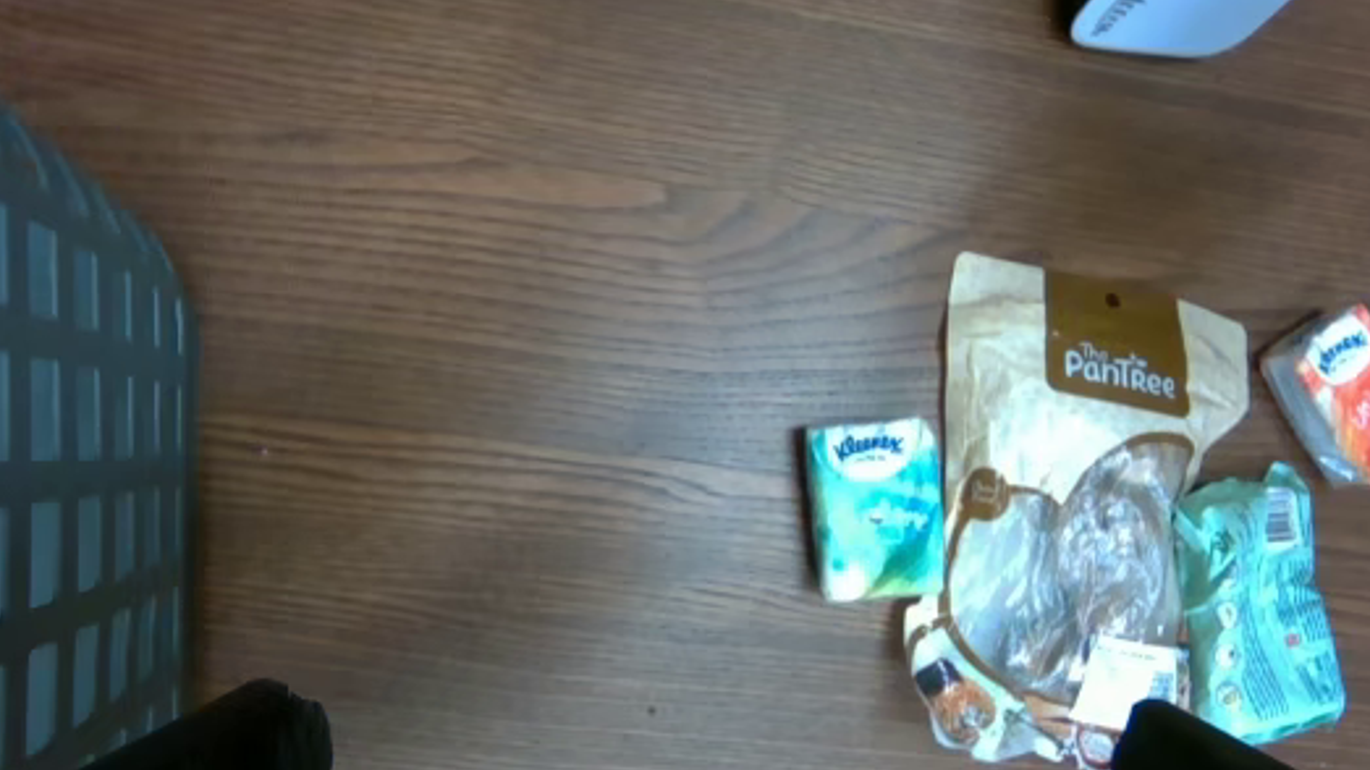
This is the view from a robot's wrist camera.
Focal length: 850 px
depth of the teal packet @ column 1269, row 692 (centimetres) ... 39
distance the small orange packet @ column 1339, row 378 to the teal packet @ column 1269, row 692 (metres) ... 0.15
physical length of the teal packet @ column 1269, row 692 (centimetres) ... 12
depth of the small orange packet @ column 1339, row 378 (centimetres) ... 40
